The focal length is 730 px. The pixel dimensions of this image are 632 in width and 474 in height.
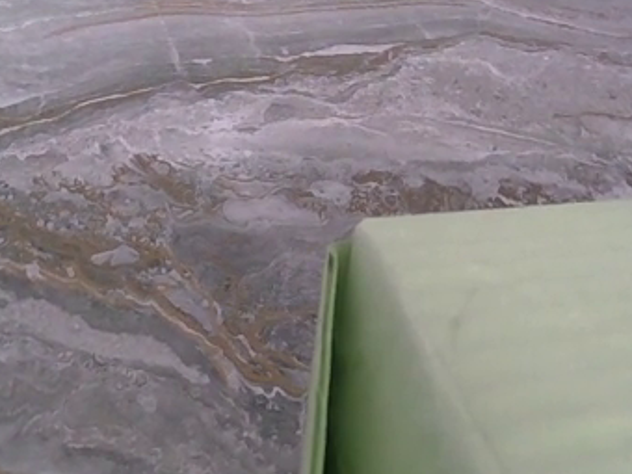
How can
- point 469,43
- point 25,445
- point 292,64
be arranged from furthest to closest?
point 469,43 → point 292,64 → point 25,445

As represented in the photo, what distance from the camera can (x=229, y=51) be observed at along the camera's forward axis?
0.346m

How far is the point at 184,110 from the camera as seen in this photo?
315 millimetres

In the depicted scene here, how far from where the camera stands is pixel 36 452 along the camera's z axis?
215 mm

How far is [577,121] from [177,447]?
0.871 feet

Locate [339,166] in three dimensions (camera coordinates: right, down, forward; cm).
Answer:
(1.0, -3.0, 31.8)

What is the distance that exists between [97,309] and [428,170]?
0.522ft

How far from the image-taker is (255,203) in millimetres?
294

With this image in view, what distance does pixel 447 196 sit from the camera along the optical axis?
1.062ft

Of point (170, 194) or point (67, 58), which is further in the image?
point (67, 58)

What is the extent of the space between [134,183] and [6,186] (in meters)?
0.046

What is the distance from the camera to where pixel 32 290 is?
9.73 inches

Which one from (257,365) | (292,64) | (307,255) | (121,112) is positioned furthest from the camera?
(292,64)

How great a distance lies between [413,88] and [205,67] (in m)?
0.101

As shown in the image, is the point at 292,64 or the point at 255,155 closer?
the point at 255,155

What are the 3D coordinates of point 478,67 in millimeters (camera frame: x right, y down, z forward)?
(84, -87, 385)

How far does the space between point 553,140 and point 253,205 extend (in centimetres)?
16.3

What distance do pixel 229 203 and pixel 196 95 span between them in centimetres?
6.1

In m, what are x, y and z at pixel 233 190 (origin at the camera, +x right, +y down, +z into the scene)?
(-0.033, -0.018, 0.295)

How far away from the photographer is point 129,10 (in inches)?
13.63

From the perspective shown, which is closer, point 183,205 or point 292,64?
point 183,205

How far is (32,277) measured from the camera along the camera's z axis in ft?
0.820

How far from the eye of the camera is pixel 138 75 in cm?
32.2
